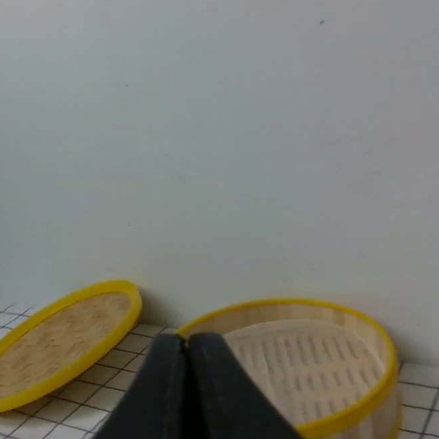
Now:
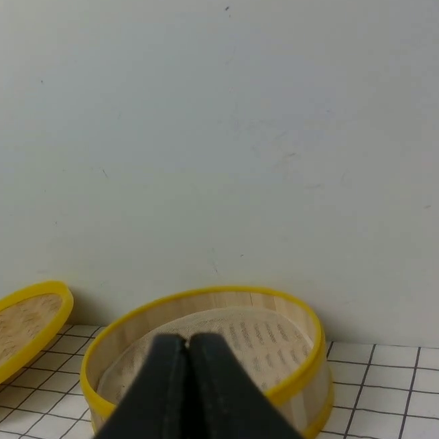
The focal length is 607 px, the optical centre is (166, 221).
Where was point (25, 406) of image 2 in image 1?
[91, 402]
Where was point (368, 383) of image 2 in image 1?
[438, 408]
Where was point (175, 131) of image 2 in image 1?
[251, 141]
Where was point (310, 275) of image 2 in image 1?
[383, 293]
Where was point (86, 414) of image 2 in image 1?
hidden
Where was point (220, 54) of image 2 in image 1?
[303, 68]
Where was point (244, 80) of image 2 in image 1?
[326, 94]
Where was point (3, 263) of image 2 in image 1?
[74, 259]
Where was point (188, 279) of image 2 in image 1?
[256, 288]
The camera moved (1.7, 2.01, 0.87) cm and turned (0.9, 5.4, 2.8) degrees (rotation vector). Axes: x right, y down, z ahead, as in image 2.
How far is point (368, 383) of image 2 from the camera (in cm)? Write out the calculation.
Match in image 1: (438, 408)
Lens distortion: small
Corrected for the turn = (438, 408) rotated by (-0.9, -5.4, -2.8) degrees = (382, 400)
Disparity in y = 400 - 383 = 17 px
Pixels from centre = 400 - 221 = 179 px
Depth = (focal length * move down - pixels from centre * move ahead) / disparity = (607 * 2.01 - 179 * 0.87) / 17 = (1220.07 - 155.73) / 17 = 1064.34 / 17 = 62.6 cm
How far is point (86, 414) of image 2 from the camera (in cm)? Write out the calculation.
Match in image 1: hidden, so can't triangulate
Depth by eye ≈ 65.7 cm
